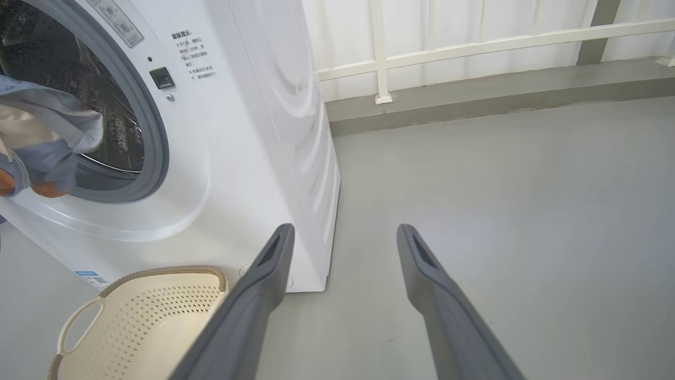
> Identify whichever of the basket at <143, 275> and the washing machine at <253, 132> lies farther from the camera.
The basket
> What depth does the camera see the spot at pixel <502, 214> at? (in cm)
Around 55.0cm
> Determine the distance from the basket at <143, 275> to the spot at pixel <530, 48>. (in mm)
Around 1334mm
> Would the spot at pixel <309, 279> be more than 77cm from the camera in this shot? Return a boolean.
False
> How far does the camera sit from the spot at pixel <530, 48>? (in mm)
Around 906mm
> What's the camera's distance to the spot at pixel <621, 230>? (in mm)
Around 453mm
